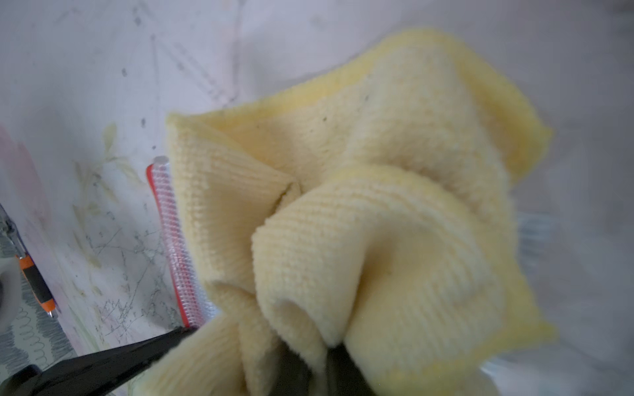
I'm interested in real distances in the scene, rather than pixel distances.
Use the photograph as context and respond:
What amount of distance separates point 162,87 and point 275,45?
0.229 ft

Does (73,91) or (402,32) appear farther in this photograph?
(73,91)

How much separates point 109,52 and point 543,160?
0.194m

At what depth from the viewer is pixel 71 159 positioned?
0.601 feet

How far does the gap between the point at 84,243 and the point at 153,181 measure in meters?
0.176

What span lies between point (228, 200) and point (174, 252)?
0.111 meters

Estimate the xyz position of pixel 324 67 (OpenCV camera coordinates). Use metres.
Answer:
(0.004, -0.040, 0.074)

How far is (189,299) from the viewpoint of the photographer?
158mm

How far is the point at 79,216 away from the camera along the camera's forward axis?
0.213 metres

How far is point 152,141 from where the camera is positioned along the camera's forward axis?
12.7 cm

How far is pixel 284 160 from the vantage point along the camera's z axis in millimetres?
79

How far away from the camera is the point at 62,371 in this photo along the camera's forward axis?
135 millimetres

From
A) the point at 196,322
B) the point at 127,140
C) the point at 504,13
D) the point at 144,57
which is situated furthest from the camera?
the point at 196,322

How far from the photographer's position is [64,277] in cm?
30.7

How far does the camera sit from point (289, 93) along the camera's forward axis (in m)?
0.074

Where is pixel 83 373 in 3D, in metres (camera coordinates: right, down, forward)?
(-0.137, 0.099, 0.132)

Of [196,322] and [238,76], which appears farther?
[196,322]
